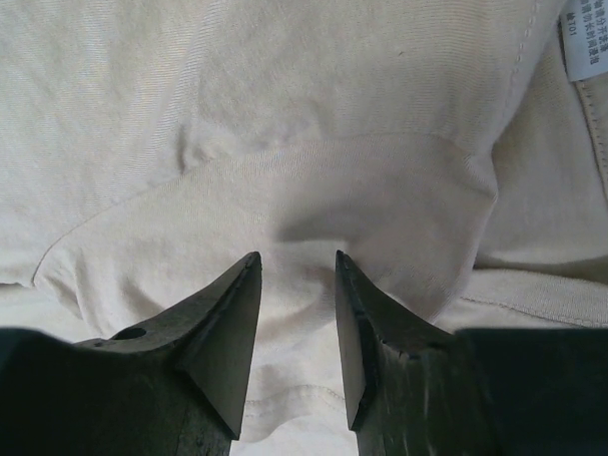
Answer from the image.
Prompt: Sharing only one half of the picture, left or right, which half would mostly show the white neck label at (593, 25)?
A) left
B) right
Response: B) right

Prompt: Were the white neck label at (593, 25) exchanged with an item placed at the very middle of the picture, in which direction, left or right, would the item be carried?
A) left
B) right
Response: B) right

